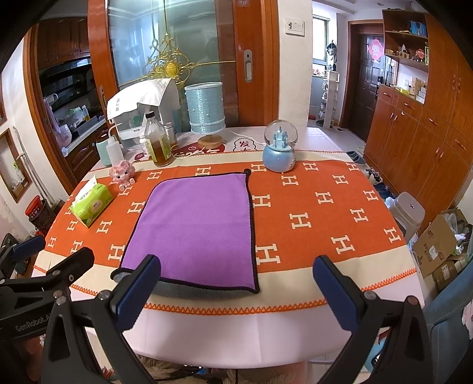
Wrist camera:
1. How wide is the blue snow globe at (281, 136) where the fingers would close on it?
Approximately 3.2in.
